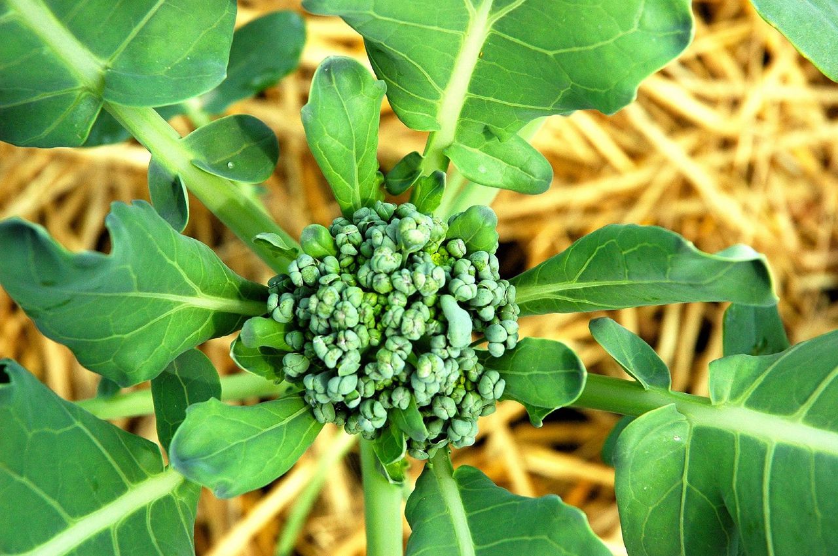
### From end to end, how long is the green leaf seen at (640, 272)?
~6.2 cm

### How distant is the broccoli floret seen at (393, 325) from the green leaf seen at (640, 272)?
~6.1 cm

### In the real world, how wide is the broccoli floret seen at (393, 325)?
~6.3 cm

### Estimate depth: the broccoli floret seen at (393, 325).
~27.7 cm

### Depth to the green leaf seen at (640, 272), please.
~27.2 cm

